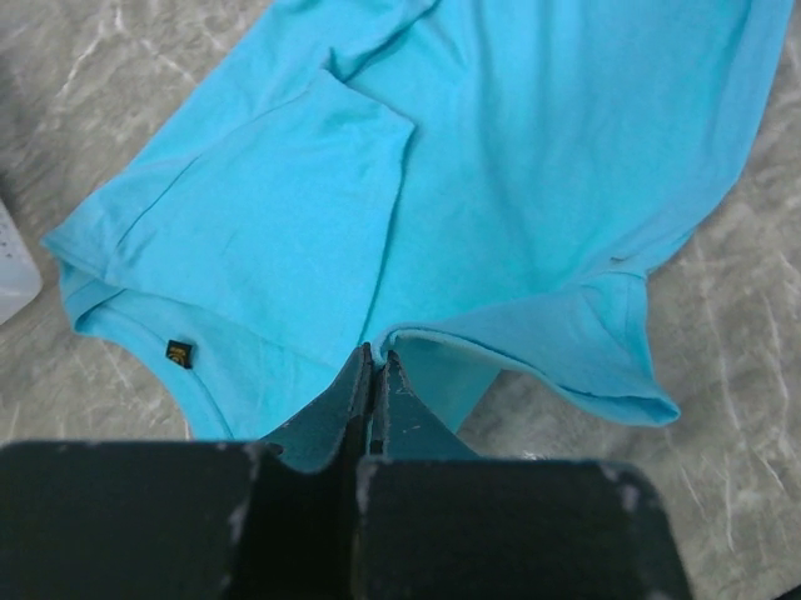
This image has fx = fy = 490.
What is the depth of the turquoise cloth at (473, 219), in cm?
31.6
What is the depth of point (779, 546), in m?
0.261
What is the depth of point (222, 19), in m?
0.351
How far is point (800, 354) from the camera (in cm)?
26.6
